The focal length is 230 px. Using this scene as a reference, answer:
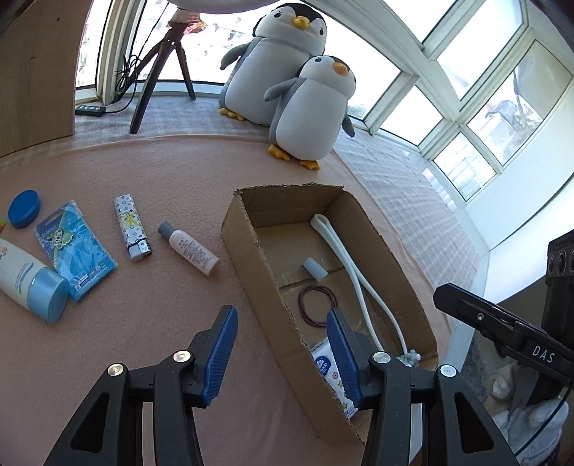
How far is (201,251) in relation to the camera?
0.691 ft

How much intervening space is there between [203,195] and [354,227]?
0.20 meters

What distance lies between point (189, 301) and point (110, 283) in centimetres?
7.9

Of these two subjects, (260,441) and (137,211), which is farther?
(137,211)

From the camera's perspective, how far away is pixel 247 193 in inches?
8.92

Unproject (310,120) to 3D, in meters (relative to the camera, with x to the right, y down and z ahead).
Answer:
(0.039, -0.187, 0.357)

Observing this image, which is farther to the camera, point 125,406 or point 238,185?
point 238,185

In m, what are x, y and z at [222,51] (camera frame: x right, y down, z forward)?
(-0.140, -0.410, 0.396)

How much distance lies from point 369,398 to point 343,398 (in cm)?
14.1

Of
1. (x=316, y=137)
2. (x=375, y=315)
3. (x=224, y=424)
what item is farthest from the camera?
(x=316, y=137)

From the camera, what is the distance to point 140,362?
0.466 ft

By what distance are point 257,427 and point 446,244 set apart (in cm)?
69.2

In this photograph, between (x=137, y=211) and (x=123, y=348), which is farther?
(x=137, y=211)

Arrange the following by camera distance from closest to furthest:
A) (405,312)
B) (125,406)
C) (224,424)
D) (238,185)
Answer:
(125,406) → (224,424) → (405,312) → (238,185)

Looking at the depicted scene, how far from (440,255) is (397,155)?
53.1 cm

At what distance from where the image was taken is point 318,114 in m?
0.35

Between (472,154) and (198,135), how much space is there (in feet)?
5.21

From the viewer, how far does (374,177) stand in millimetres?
576

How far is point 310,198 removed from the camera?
0.29 meters

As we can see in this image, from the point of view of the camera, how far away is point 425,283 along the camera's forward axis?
1.309ft

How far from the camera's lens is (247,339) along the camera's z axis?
200mm

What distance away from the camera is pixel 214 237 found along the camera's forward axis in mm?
250

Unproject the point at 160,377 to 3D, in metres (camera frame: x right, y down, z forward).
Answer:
(-0.041, 0.046, 0.057)
